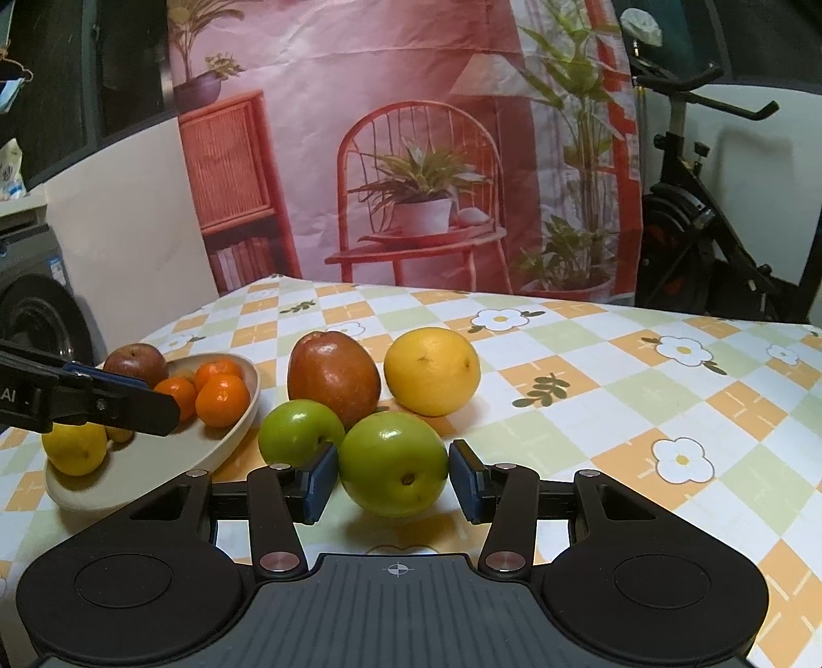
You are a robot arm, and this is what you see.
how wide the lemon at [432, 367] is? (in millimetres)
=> 57 millimetres.
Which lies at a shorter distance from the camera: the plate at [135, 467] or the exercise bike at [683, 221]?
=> The plate.
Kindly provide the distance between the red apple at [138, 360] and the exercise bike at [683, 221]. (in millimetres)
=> 1301 millimetres.
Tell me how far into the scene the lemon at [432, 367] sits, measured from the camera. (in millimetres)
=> 212 millimetres.
